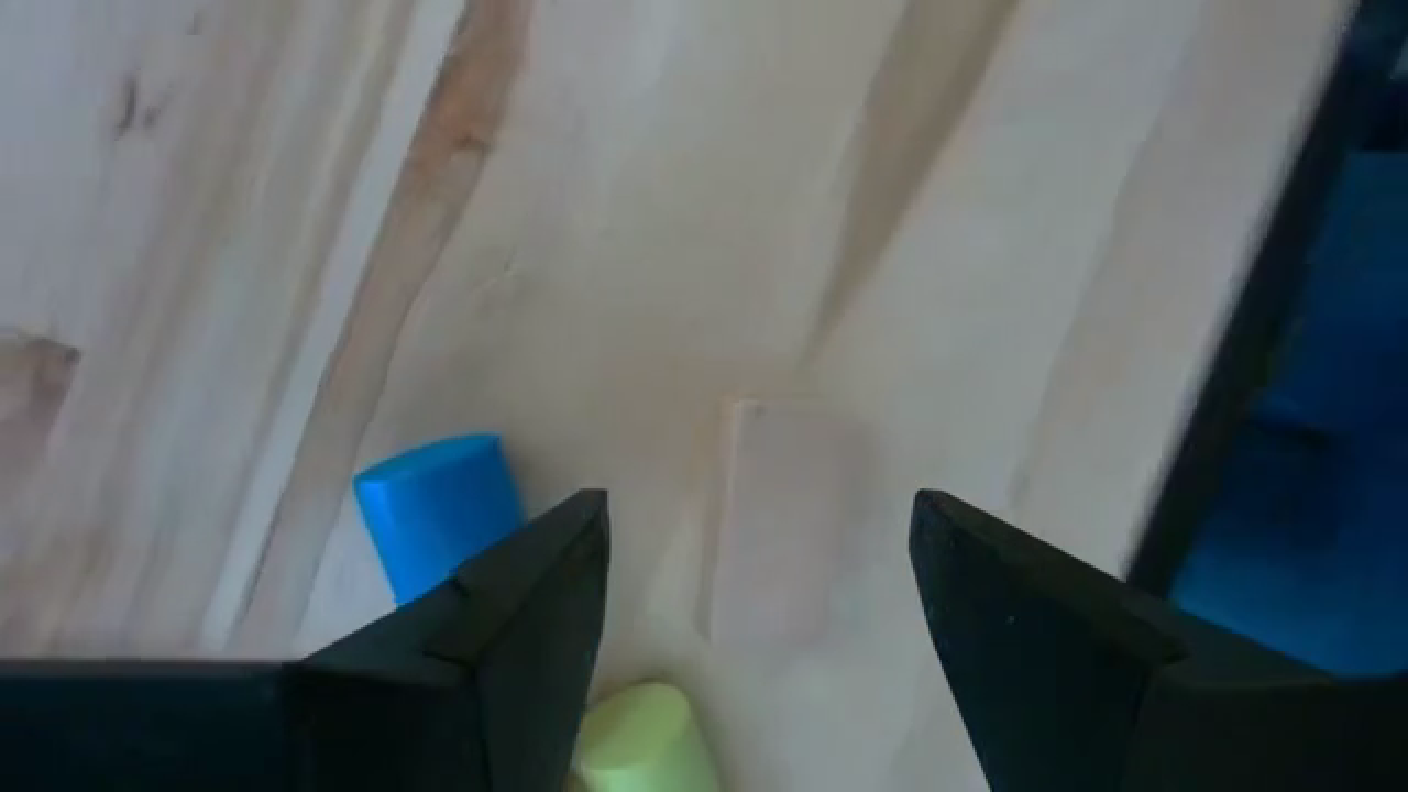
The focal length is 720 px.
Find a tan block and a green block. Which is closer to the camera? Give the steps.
Tan block: pixel (768, 529), depth ≈ 19.4 cm
Green block: pixel (641, 738), depth ≈ 17.3 cm
Comparison: 17.3 < 19.4
Closer to the camera: green block
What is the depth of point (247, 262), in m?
0.154
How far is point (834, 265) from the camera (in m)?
0.186
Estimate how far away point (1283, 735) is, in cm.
4.9
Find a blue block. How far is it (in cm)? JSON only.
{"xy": [436, 511], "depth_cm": 14.7}
